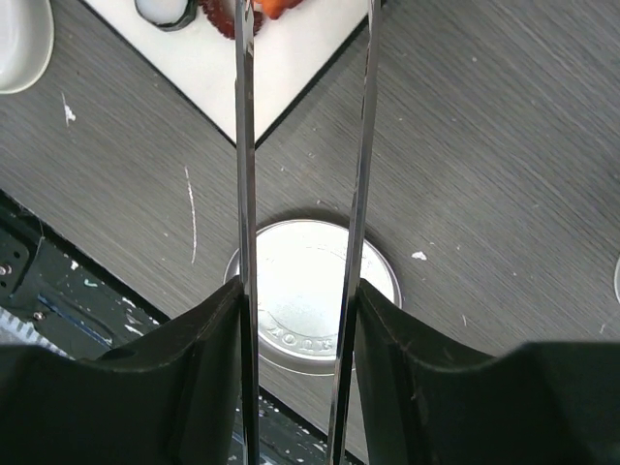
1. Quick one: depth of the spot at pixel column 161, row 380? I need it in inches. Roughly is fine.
2 in.
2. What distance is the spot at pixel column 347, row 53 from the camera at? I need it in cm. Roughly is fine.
23 cm.
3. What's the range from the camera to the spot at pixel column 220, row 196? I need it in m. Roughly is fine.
0.29 m.
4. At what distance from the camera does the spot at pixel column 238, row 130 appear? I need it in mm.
236 mm.
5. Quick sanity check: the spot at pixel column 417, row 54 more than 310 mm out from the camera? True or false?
False.
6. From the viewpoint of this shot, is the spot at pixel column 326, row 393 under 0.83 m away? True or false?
True.
